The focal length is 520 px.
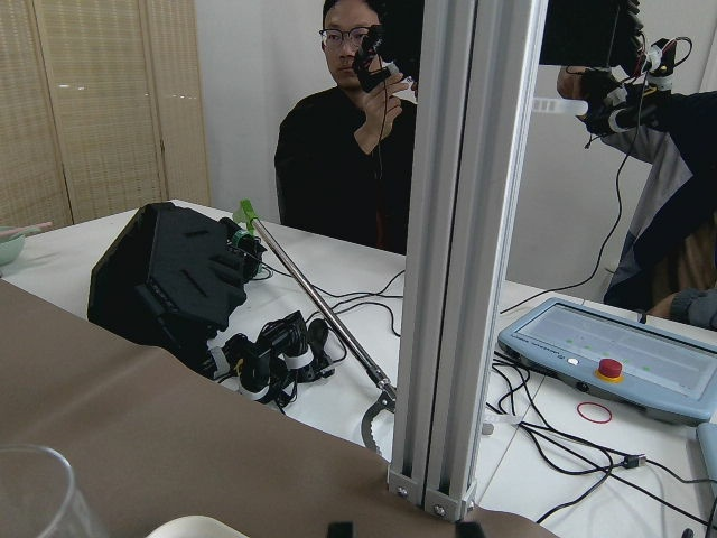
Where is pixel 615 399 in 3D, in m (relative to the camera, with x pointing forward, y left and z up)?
(0.725, -0.358, -0.185)

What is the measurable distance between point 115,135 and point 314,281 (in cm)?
136.7

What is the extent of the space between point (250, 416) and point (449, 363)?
0.245m

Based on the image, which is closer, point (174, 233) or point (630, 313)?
point (174, 233)

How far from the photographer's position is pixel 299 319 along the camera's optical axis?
0.674 meters

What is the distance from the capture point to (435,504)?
1.323ft

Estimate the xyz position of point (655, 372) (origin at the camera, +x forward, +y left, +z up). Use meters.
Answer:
(0.740, -0.423, -0.151)

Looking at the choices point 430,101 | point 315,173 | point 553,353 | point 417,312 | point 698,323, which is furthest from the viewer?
point 315,173

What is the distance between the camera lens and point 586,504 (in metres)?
0.559

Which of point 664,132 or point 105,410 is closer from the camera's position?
point 105,410

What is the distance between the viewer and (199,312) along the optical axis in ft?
2.332

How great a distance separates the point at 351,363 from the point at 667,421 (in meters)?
0.437

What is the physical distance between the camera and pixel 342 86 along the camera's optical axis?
133.7cm

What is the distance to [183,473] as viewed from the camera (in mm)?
445

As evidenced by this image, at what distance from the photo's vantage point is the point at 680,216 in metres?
1.129

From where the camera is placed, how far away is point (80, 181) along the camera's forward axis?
1909mm

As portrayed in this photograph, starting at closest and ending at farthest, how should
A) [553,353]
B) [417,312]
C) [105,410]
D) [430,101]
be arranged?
[430,101] → [417,312] → [105,410] → [553,353]

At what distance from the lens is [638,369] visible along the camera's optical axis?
0.745 m

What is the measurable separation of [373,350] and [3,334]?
0.504 meters

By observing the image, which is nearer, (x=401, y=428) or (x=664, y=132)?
(x=401, y=428)

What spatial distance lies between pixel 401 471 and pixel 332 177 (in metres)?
1.037

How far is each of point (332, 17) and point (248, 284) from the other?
27.37 inches

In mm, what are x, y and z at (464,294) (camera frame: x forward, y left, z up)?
(336, -68, -17)
